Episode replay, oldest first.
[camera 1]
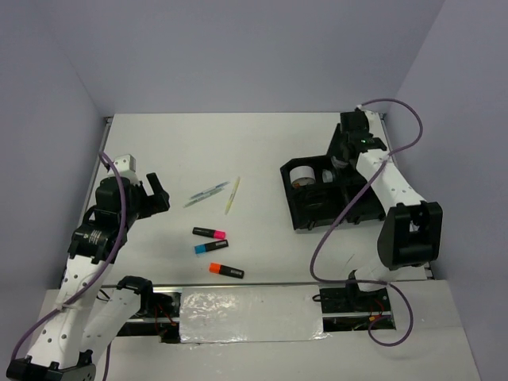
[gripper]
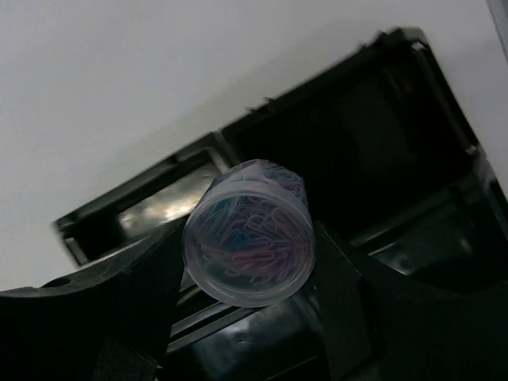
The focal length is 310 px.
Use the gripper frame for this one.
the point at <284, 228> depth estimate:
13.9 cm
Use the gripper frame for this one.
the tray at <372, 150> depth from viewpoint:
28.6 cm
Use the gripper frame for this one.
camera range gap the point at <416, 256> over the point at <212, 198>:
15.5 cm
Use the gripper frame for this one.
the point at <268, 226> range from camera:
13.9 cm
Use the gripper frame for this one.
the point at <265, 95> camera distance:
29.4 cm
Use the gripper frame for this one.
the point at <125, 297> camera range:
8.1 cm
